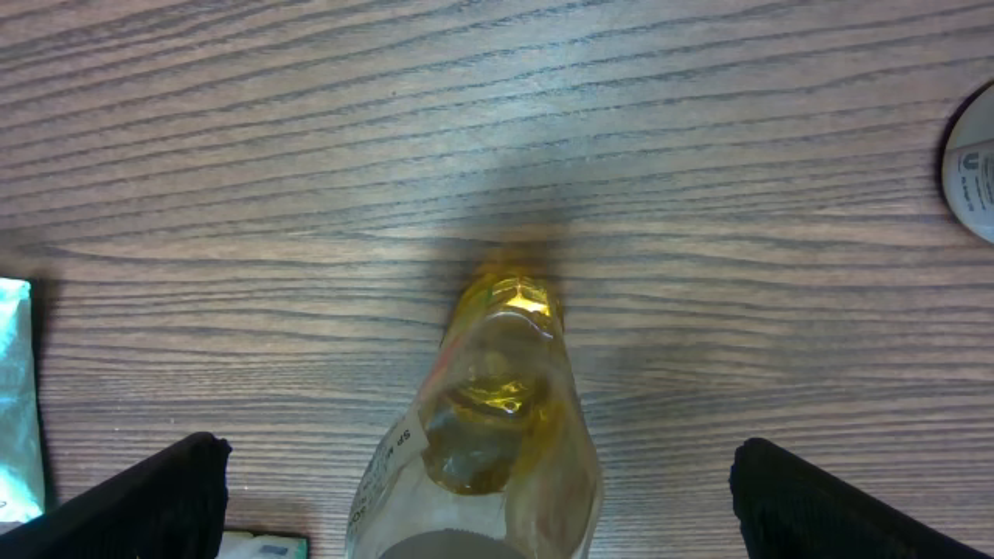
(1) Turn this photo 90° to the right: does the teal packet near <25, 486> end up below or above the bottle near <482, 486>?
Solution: Above
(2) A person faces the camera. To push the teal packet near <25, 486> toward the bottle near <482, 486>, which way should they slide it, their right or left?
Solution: Left
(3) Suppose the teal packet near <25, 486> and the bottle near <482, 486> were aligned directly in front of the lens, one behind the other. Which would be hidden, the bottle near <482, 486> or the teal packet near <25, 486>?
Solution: The teal packet
